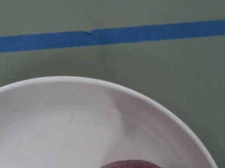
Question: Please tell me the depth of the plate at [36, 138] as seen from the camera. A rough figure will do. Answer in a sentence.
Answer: Its depth is about 17 cm.

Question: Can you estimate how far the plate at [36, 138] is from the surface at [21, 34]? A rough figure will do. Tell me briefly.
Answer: Somewhere around 7 cm.

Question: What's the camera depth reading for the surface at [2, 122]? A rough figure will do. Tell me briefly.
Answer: Maybe 17 cm.

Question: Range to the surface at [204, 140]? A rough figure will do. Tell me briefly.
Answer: Somewhere near 18 cm.

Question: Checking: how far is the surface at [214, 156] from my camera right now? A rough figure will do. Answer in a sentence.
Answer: The surface at [214, 156] sits about 18 cm away.

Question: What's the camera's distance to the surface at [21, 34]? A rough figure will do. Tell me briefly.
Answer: Roughly 18 cm from the viewpoint.

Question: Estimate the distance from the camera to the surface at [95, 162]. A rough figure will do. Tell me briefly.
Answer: Roughly 18 cm from the viewpoint.

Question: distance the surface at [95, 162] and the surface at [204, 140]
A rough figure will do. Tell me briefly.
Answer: 7 cm

